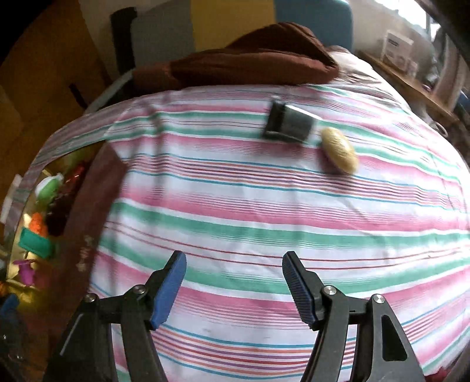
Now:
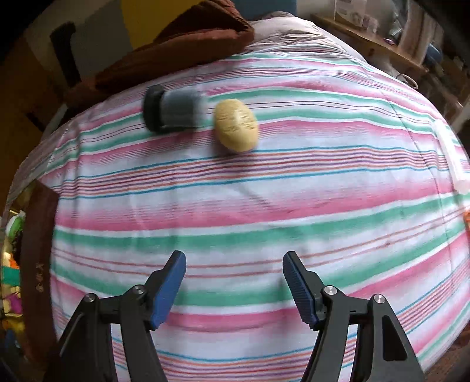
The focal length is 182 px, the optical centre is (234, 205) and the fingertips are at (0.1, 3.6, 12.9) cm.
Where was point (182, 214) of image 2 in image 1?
[304, 214]
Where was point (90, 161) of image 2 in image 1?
[179, 142]
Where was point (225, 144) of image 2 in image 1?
[338, 165]
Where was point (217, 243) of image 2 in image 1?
[333, 242]
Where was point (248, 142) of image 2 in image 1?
[354, 167]
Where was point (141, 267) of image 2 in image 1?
[263, 258]
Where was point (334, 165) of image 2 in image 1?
[399, 197]
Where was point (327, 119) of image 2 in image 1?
[393, 161]
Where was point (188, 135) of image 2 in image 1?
[296, 147]
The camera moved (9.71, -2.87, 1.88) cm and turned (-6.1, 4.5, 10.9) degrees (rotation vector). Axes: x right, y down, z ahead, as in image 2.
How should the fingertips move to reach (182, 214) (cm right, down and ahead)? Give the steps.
In image 1: (304, 214)
Lens distortion: small
Corrected for the turn = (304, 214) rotated by (6.1, -4.5, -10.9) degrees = (287, 183)
Disparity in x = 287 - 182 = 105 px
Pixels from centre = 287 - 234 = 53 px
Depth = (focal length * move right - pixels from centre * move ahead) / disparity = (182 * 9.71 - 53 * 1.88) / 105 = (1767.22 - 99.64) / 105 = 1667.58 / 105 = 15.9 cm
Right of the camera: about -4.7 cm
Down from the camera: about 0.8 cm
Offset = (right, down, depth) - fingertips = (-4.7, 0.8, 15.9) - (0.1, 3.6, 12.9) = (-4.8, -2.8, 3.0) cm
Is that point where the fingertips would close? no
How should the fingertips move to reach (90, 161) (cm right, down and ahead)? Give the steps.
In image 1: (179, 142)
Lens distortion: too large to triangulate
Depth: about 19.2 cm
Right of the camera: about -20.4 cm
Down from the camera: about -6.2 cm
Offset = (right, down, depth) - fingertips = (-20.4, -6.2, 19.2) - (0.1, 3.6, 12.9) = (-20.5, -9.8, 6.3) cm
Is that point where the fingertips would close? no
